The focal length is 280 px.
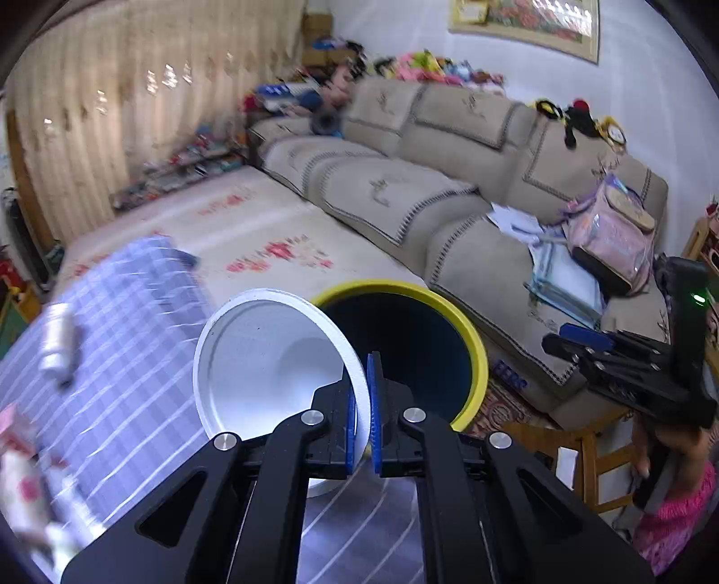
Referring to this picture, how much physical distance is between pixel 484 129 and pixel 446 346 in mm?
1290

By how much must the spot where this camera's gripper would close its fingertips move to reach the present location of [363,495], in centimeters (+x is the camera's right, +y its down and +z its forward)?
(0.5, 10.3, 2.5)

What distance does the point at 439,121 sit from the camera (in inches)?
50.31

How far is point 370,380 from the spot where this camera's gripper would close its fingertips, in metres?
0.027

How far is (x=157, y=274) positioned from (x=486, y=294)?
845mm

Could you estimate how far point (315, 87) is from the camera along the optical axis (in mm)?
1747

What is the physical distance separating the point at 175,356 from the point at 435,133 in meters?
1.584

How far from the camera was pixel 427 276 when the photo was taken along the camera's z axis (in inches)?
40.00

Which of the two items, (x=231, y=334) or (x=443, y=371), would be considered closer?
(x=231, y=334)

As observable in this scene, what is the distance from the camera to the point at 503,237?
2.694 ft

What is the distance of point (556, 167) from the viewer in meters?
0.897

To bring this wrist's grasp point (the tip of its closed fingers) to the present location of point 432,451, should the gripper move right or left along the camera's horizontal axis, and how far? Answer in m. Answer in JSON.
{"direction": "right", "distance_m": 0.020}

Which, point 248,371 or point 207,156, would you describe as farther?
point 207,156

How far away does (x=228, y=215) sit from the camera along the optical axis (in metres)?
1.427

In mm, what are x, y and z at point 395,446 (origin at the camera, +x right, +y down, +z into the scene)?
(11, 43, 70)

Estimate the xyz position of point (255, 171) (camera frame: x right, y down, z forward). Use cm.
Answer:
(-81.2, -99.7, 194.2)

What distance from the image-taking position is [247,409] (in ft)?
0.437

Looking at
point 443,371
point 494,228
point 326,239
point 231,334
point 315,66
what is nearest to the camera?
point 231,334

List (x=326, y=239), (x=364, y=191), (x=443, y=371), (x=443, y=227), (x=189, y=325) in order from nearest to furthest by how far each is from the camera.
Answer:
(x=189, y=325) < (x=443, y=371) < (x=443, y=227) < (x=364, y=191) < (x=326, y=239)

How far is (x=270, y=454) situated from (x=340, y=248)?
1182 millimetres

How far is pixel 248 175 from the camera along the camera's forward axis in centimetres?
187.6

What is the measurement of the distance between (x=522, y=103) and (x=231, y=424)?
5.437 ft

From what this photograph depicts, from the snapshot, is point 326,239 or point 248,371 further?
point 326,239

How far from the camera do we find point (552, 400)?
29.28 inches

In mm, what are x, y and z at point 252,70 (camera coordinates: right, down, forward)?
(-964, -2081, 1775)

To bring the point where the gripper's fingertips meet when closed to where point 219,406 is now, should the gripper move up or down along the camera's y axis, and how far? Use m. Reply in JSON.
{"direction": "down", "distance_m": 0.024}

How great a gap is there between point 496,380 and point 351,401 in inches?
42.70
